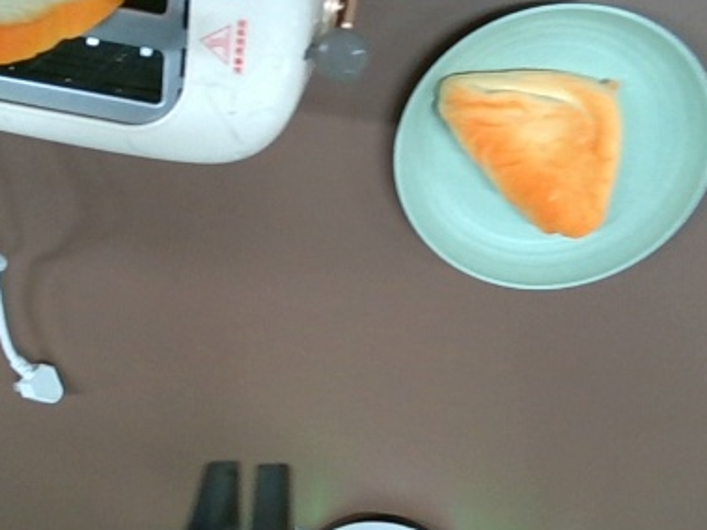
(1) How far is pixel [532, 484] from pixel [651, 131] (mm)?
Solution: Somewhere around 340 mm.
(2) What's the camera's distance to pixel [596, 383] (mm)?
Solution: Depth: 597 mm.
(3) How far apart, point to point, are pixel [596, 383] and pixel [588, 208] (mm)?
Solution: Approximately 181 mm.
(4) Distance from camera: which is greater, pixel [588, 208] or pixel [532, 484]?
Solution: That would be pixel [532, 484].
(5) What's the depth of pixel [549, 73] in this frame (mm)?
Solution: Roughly 451 mm from the viewpoint.
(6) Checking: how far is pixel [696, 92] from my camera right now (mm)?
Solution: Depth: 451 mm.
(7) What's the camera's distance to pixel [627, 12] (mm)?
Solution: It's 423 mm away.
